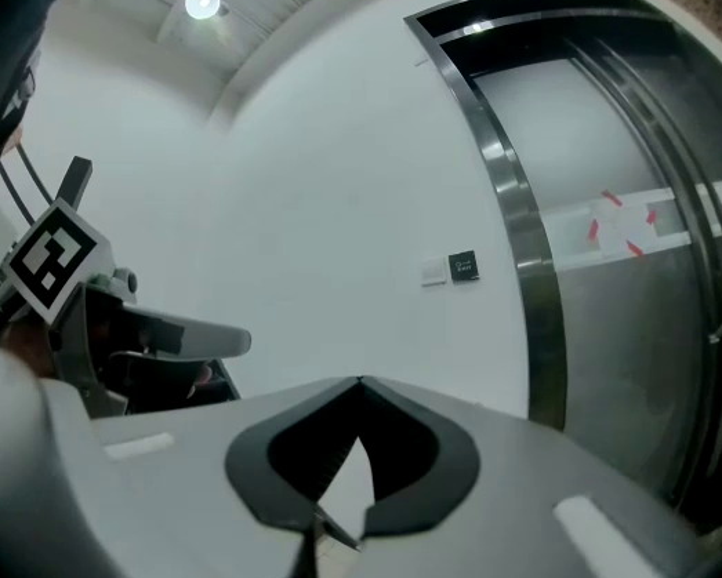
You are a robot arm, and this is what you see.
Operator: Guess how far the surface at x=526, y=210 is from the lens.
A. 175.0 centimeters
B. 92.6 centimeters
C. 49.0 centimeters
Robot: C.
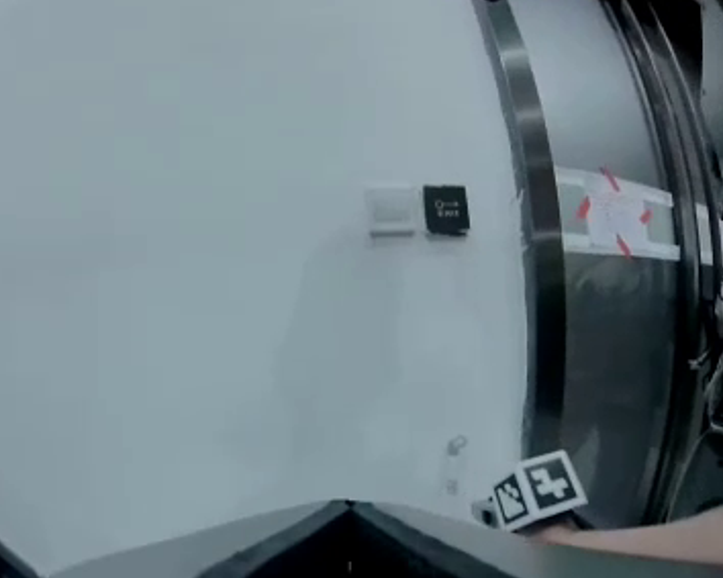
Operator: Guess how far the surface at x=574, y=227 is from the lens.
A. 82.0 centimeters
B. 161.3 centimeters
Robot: A.
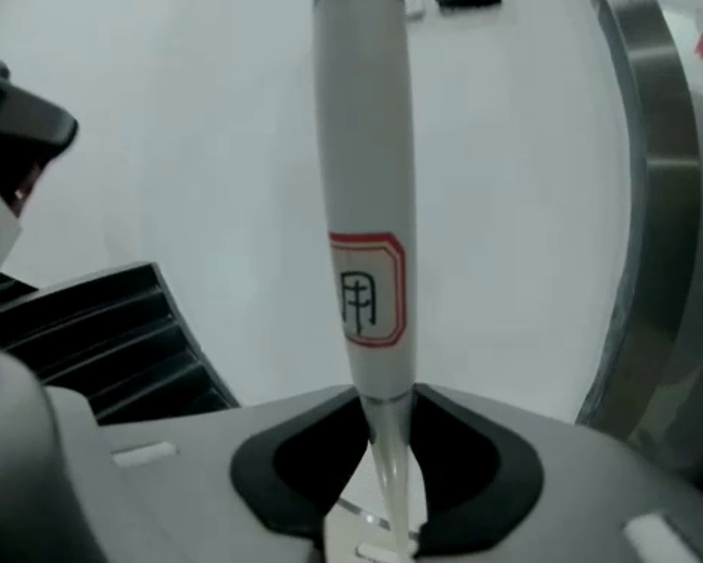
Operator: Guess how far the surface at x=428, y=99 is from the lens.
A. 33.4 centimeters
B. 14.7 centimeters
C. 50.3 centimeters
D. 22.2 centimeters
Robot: D.
